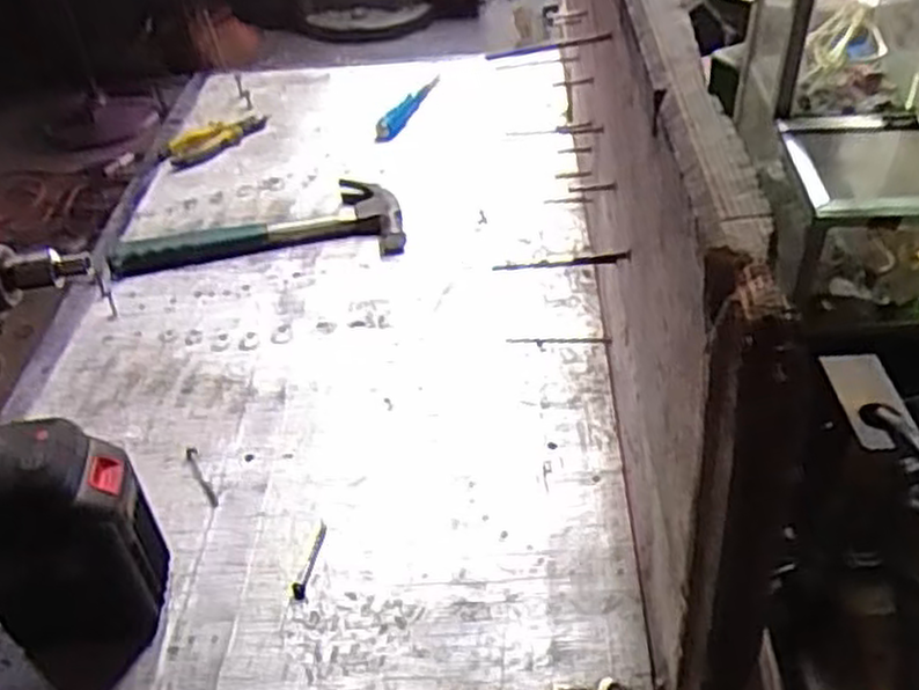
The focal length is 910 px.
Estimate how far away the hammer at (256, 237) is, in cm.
103.6
